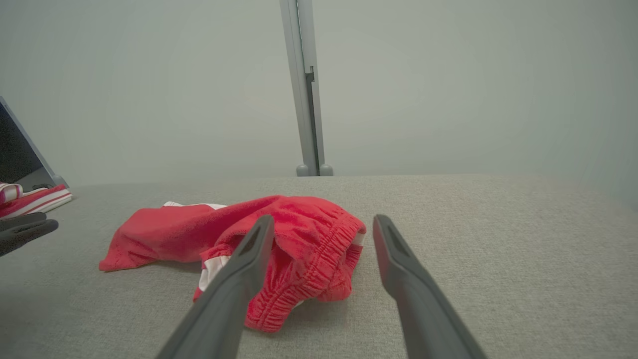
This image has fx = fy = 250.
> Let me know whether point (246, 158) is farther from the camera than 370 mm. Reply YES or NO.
YES.
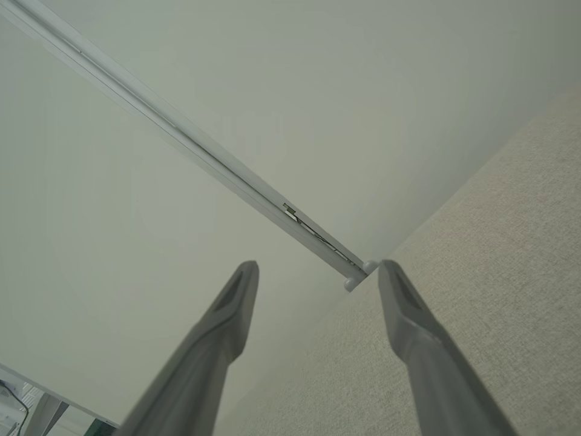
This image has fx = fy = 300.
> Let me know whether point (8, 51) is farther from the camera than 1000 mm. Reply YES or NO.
NO.
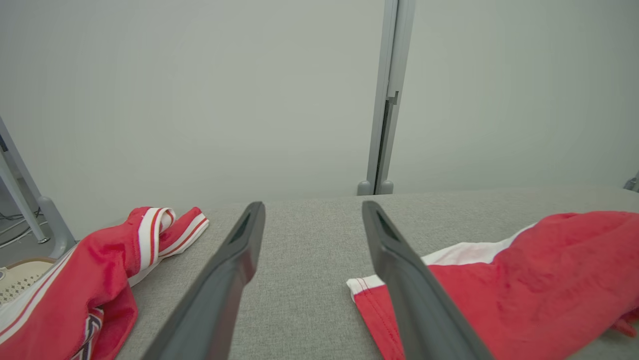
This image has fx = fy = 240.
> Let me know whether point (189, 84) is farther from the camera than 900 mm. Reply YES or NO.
NO.
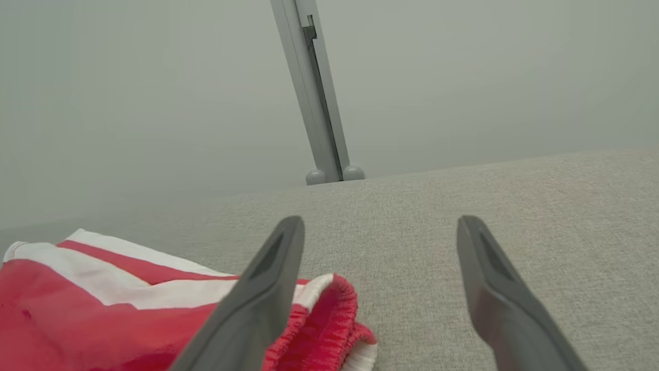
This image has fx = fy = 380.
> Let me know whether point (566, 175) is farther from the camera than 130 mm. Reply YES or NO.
YES.
